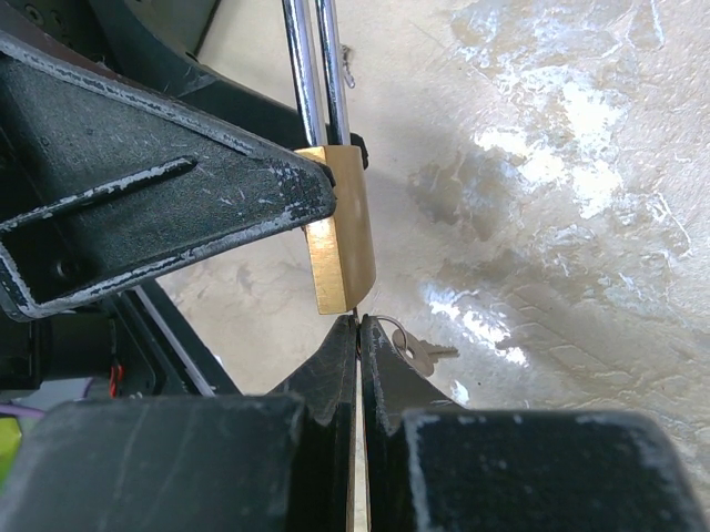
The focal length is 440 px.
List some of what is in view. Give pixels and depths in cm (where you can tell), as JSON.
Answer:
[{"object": "key", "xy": [355, 319]}, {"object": "padlock", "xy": [338, 237], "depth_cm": 11.6}]

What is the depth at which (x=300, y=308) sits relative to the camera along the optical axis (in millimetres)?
278

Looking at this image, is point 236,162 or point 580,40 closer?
point 236,162

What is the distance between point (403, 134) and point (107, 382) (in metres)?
0.38

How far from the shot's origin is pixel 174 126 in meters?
0.10

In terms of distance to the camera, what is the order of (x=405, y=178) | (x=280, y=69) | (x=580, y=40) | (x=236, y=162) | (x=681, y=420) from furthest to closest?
(x=280, y=69) > (x=405, y=178) > (x=580, y=40) > (x=681, y=420) > (x=236, y=162)

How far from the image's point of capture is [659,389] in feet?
0.50

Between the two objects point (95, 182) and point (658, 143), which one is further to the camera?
point (658, 143)

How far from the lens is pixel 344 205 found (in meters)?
0.12

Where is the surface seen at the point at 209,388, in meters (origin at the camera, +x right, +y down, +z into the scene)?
(-0.122, 0.092, 0.344)

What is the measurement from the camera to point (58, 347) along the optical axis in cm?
37.7

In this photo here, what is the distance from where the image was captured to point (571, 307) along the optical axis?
17.4 cm

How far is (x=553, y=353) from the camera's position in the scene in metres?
0.18

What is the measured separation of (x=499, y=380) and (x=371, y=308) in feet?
0.26

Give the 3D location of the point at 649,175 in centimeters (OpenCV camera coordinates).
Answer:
(10.6, -3.6, 16.1)

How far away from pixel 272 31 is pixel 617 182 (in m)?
0.27

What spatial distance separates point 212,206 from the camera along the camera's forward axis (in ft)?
0.36

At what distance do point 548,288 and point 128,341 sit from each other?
37.8 centimetres
